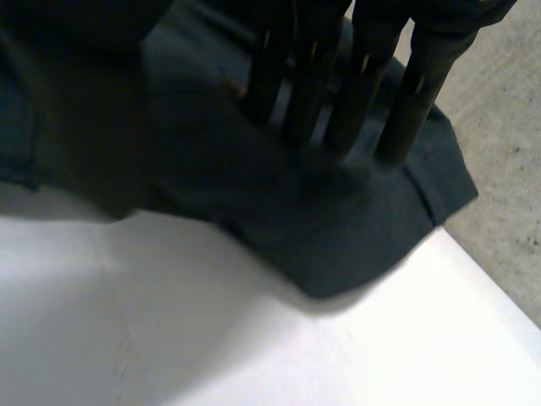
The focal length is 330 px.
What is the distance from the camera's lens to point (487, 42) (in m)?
0.507

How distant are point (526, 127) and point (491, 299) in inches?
10.05

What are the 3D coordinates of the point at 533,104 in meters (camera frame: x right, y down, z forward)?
(0.381, -0.137, 0.472)

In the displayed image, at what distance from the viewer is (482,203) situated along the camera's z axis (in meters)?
0.509

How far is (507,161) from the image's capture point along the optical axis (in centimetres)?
48.9

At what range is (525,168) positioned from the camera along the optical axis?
47.6cm

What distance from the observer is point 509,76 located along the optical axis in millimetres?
490

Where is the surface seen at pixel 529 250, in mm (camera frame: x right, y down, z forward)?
(376, 72, 472)

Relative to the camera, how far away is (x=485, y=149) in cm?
50.7

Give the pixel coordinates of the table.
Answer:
(254, 356)

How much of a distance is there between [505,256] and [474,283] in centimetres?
11.1

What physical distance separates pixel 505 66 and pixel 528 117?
0.283 feet

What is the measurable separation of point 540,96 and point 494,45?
103 millimetres

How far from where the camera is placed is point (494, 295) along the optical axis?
1.444ft

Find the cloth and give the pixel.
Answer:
[355,238]

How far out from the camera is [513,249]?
484 mm
